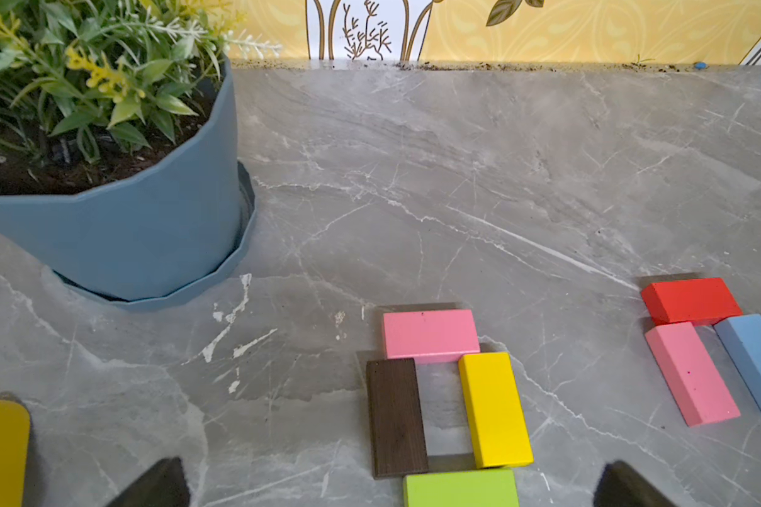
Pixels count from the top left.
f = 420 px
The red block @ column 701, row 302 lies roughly 31 cm from the fingertips.
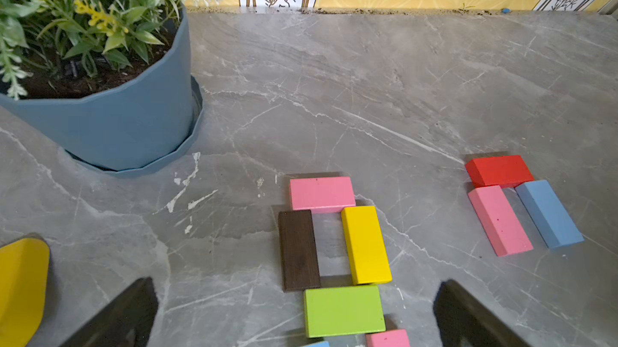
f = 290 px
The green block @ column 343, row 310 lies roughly 15 cm from the fingertips.
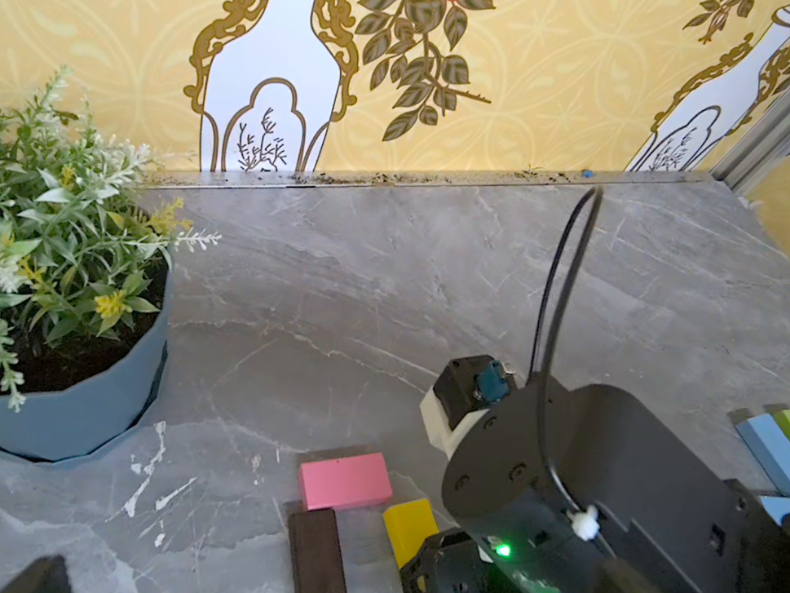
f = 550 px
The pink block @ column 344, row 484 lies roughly 28 cm from the fingertips.
